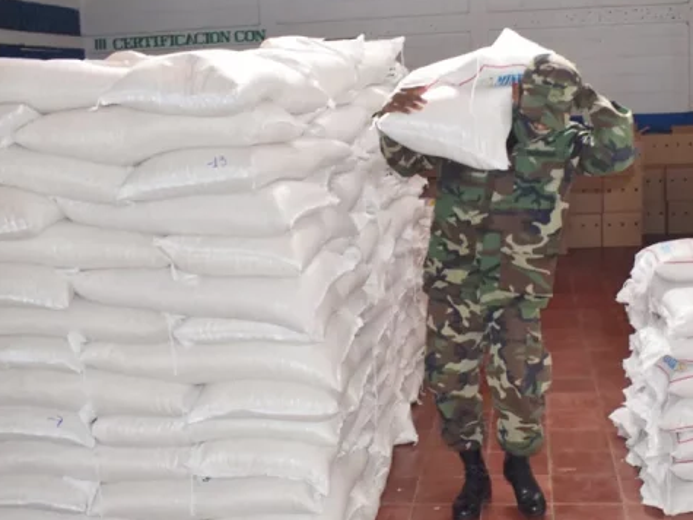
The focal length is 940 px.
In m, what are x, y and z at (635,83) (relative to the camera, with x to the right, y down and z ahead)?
(2.53, -1.54, 8.05)

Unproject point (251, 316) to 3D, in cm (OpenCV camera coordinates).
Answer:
(-24, 15, 247)

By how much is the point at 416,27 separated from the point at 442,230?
5638mm

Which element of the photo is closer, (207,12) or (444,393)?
(444,393)

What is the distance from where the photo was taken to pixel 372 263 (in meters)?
3.28

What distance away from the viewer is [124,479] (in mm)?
2631

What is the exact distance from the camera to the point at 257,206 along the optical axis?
242 cm

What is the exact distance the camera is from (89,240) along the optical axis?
8.34 feet

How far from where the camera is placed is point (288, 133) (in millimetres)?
2542

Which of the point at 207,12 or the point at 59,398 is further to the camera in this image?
the point at 207,12

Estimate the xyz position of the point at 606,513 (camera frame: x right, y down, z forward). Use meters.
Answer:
(0.86, 0.84, 3.03)

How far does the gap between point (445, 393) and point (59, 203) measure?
1338 millimetres

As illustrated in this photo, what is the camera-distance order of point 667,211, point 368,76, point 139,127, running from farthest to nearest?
point 667,211, point 368,76, point 139,127

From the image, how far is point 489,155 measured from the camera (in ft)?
8.93

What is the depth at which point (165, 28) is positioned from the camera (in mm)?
8727

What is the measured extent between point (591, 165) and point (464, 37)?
223 inches

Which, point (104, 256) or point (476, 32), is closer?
point (104, 256)

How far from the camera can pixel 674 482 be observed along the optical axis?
3.03m

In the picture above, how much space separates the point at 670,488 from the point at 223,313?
1.60 meters

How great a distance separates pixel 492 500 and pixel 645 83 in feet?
19.0

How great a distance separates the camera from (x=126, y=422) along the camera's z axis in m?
2.58

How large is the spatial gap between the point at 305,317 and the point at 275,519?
0.56 meters

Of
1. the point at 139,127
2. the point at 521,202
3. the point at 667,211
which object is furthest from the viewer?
the point at 667,211
